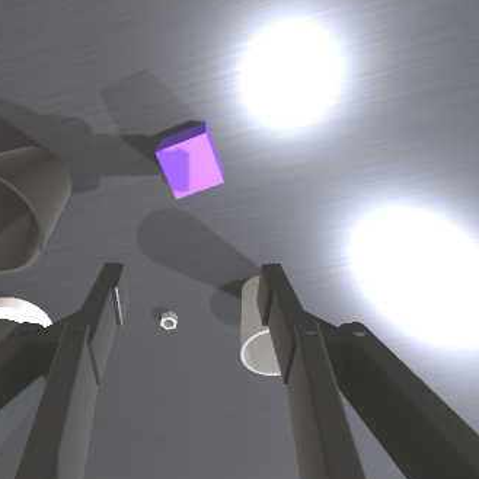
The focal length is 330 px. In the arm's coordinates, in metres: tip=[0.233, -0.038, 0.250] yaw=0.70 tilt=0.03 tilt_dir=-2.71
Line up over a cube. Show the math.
Cube: pixel (189, 160)
Where the gripper would land: (199, 167)
Gap right in the picture ≈ -0.008 m
Gap up in the picture ≈ 0.005 m
Picture right, in the arm's axes = (cos(yaw), sin(yaw)) = (cos(0.70), sin(0.70)) = (0.765, 0.644)
Picture up, in the arm's axes = (-sin(yaw), cos(yaw)) = (-0.644, 0.765)
Move = gap right × picture right + gap up × picture up = -0.008 × (0.765, 0.644) + 0.005 × (-0.644, 0.765) = (-0.009, -0.001) m
New position = tip + move = (0.233, -0.038) + (-0.009, -0.001) = (0.224, -0.039) m
Distance to move = √((-0.009)² + (-0.001)²) = 0.009 m
Lined up already (within 0.02 m)? 0.009 < 0.02, so yes
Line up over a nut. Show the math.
Nut: pixel (169, 318)
Where the gripper would land: (199, 167)
Gap right in the picture ≈ -0.033 m
Gap up in the picture ≈ -0.200 m
Picture right, in the arm's axes = (cos(yaw), sin(yaw)) = (cos(0.70), sin(0.70)) = (0.765, 0.644)
Picture up, in the arm's axes = (-sin(yaw), cos(yaw)) = (-0.644, 0.765)
Move = gap right × picture right + gap up × picture up = -0.033 × (0.765, 0.644) + (-0.200) × (-0.644, 0.765) = (0.104, -0.174) m
New position = tip + move = (0.233, -0.038) + (0.104, -0.174) = (0.337, -0.212) m
Distance to move = √(0.104² + (-0.174)²) = 0.203 m
Lined up already (within 0.02 m)? 0.203 ≥ 0.02, so no
